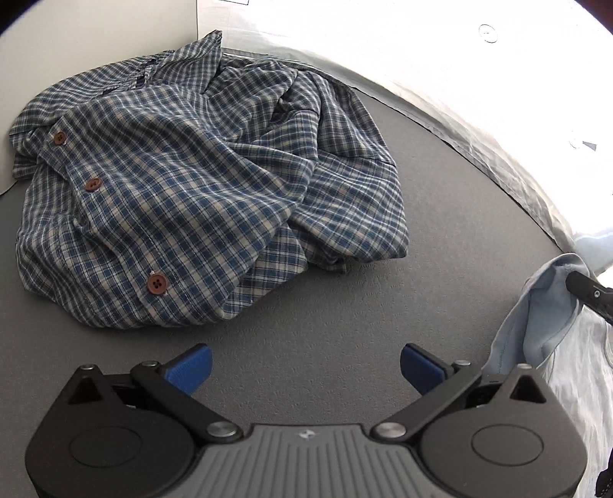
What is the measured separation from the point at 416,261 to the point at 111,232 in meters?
0.244

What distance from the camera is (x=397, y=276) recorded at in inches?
9.30

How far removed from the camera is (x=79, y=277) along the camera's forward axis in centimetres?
14.0

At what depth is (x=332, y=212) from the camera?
211 mm

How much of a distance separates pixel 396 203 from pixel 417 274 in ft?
0.212

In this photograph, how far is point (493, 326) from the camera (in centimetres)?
24.0

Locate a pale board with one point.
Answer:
(95,34)

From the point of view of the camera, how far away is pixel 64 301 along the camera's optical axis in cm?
14.7

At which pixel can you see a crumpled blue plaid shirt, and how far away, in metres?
(184,191), 0.164 metres

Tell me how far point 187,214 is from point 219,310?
61mm

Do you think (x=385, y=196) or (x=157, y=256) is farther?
(x=385, y=196)

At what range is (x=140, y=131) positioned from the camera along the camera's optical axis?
0.571 ft

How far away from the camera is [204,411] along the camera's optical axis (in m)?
0.067

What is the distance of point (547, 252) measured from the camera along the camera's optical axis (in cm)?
32.1

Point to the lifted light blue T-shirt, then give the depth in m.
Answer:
[543,318], 0.189 m

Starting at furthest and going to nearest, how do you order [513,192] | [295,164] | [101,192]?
[513,192] > [295,164] > [101,192]

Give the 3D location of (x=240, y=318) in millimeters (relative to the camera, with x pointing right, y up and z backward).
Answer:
(-45, -27, -193)

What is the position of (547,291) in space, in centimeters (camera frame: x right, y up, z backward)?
(21.8, -1.1, -19.0)

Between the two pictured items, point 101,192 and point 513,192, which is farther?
point 513,192

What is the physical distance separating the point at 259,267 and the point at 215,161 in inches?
3.39
